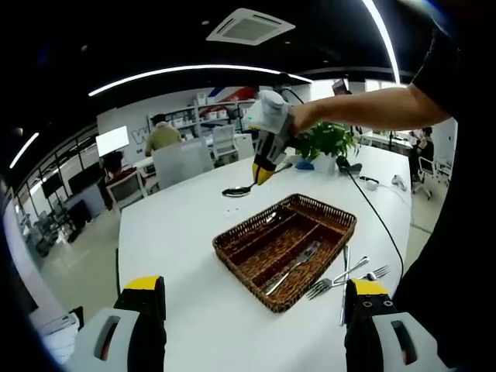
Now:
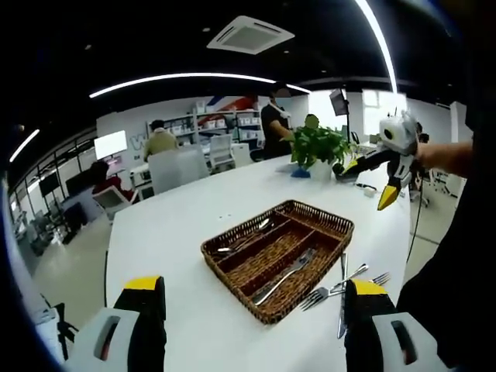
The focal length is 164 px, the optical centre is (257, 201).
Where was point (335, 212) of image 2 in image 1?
[339, 206]
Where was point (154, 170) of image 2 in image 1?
[159, 165]
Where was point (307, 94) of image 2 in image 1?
[309, 84]
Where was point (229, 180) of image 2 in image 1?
[235, 174]
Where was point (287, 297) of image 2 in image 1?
[294, 287]
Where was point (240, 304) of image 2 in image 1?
[251, 295]
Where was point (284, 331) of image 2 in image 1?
[292, 319]
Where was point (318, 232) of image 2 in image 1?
[322, 225]
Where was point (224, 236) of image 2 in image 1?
[234, 230]
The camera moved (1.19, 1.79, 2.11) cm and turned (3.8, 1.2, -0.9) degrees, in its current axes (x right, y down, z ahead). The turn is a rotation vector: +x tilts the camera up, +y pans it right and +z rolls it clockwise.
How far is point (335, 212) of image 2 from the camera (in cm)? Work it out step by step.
Same point in image 1: (339, 206)
Lens distortion: too large to triangulate
Estimated depth ≈ 56.2 cm
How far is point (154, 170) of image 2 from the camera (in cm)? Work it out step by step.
Same point in image 1: (159, 165)
Lens distortion: too large to triangulate
Estimated depth ≈ 104.3 cm
